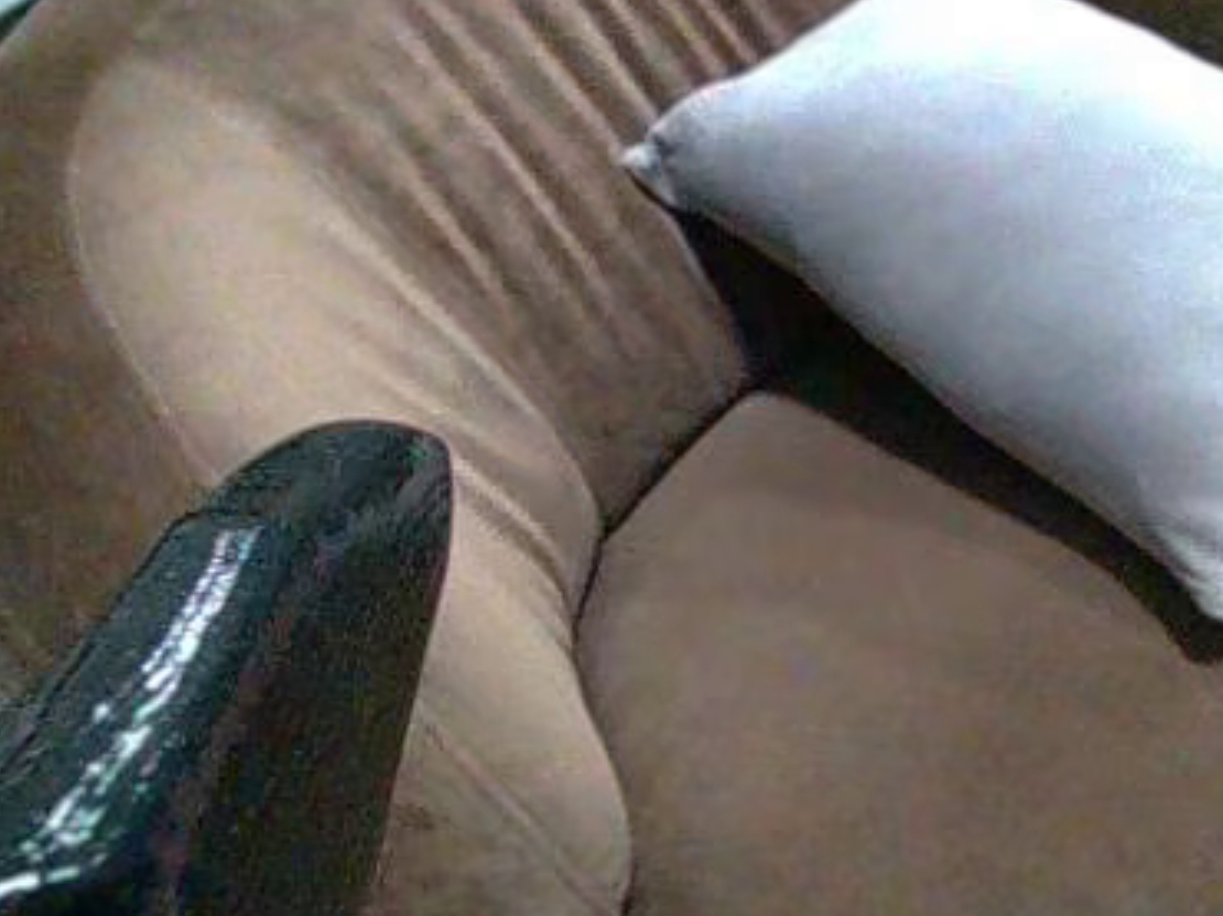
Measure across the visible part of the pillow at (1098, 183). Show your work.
True span ≈ 21.7 cm
Endpoints: (938, 396), (1196, 56)
Span in pixels = √((1196 − 938)² + (396 − 56)²) = 427 px
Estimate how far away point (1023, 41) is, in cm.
69.9
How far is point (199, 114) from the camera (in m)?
0.62
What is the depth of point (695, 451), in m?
0.81
